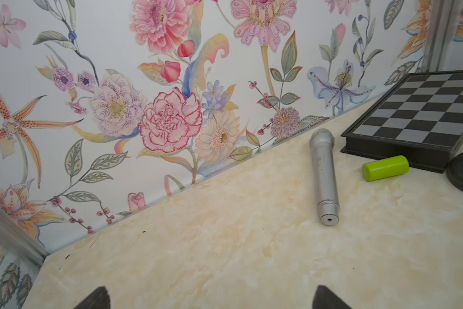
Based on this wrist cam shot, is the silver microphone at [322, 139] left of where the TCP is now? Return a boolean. False
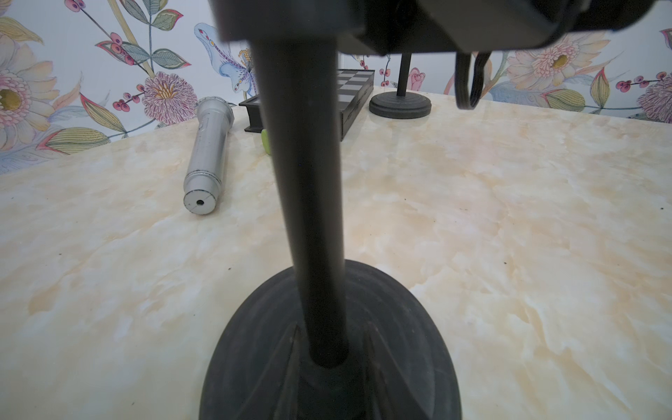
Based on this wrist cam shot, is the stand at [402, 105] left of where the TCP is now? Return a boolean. False
